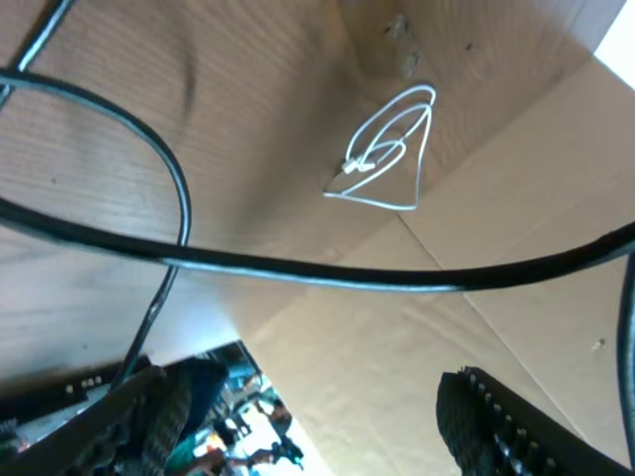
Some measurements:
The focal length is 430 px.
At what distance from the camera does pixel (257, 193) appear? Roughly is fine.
34 cm
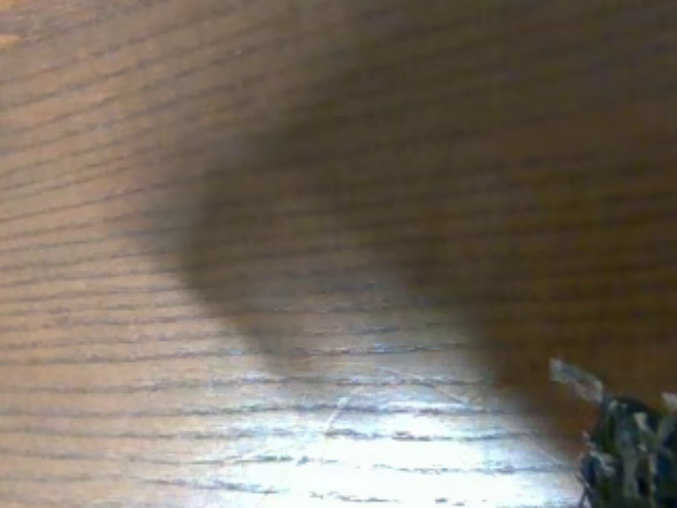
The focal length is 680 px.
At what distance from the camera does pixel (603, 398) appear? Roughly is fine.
12 cm
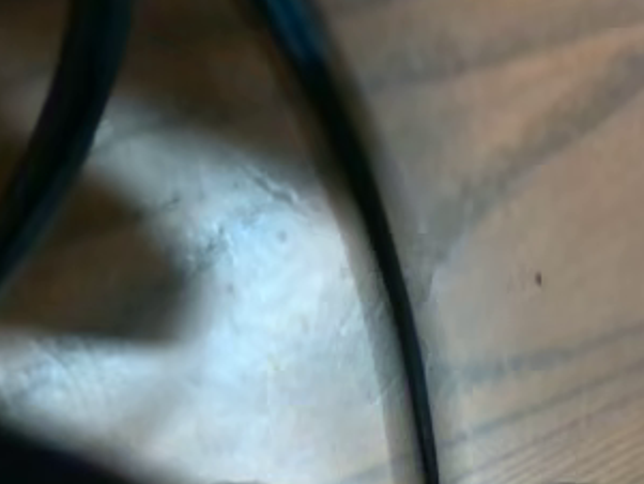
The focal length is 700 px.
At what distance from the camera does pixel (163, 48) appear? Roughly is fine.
9 cm
